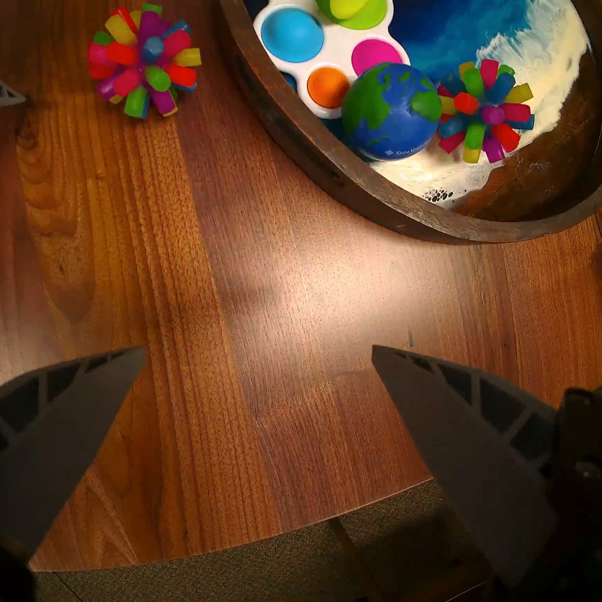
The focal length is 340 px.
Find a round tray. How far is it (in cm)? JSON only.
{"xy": [522, 204], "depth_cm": 26.5}
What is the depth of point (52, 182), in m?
0.244
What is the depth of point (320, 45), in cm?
24.2
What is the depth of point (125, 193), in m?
0.249
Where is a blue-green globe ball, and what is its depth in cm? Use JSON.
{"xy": [392, 103], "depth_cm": 19.2}
